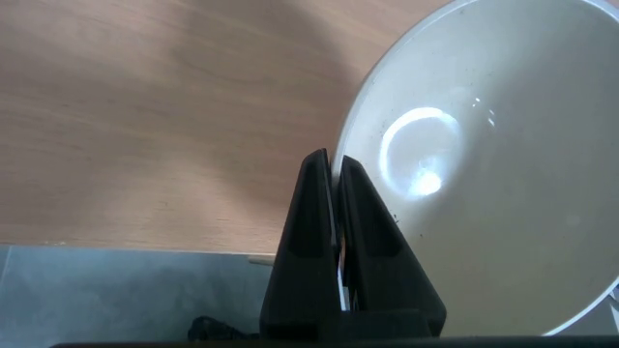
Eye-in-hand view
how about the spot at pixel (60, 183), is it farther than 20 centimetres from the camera no
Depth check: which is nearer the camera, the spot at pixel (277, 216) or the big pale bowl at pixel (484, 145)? the big pale bowl at pixel (484, 145)
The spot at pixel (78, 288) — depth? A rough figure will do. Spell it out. seventy-five centimetres
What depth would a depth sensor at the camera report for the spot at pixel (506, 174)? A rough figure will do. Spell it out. fifteen centimetres
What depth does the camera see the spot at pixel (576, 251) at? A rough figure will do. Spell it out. thirteen centimetres
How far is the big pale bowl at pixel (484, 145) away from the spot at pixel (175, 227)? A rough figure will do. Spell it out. sixteen centimetres
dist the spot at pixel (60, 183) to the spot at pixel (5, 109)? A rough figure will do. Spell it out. four centimetres
